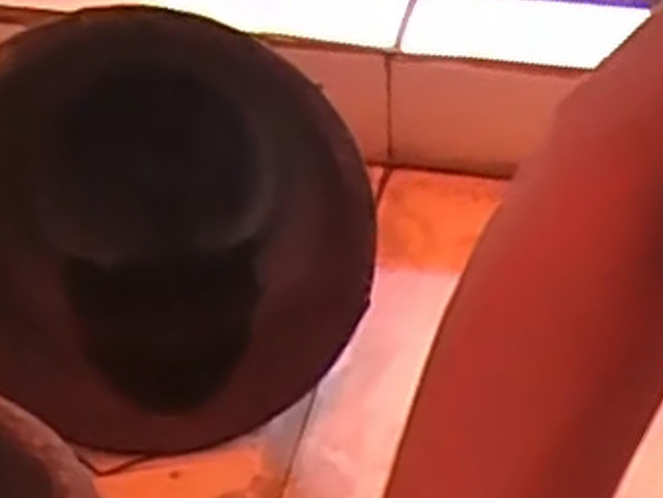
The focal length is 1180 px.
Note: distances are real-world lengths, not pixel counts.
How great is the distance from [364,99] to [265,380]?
0.283 m

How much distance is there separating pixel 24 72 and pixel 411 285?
13.30 inches

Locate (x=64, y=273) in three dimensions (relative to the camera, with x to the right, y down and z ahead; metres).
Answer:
(-0.186, 0.018, 0.840)

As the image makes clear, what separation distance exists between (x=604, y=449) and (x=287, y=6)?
83.1 cm

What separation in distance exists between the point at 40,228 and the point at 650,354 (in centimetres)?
55.8

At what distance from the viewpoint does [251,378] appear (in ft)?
2.559

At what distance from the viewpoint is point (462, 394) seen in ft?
1.008

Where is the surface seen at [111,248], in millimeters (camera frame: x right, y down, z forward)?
(-153, 0, 840)

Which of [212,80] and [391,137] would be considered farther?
[391,137]

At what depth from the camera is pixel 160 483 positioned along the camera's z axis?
0.756 m

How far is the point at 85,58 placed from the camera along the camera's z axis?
0.698 m

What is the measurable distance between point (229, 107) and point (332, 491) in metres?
0.254

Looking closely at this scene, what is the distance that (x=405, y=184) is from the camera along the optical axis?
994 millimetres

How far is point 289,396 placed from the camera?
0.782 m

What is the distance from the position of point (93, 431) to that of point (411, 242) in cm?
31.3

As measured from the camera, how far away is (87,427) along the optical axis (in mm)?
754

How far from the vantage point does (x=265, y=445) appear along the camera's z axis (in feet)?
2.527

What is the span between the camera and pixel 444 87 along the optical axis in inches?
37.88

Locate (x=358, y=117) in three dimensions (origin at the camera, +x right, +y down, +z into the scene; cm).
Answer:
(2.2, -10.6, 96.8)
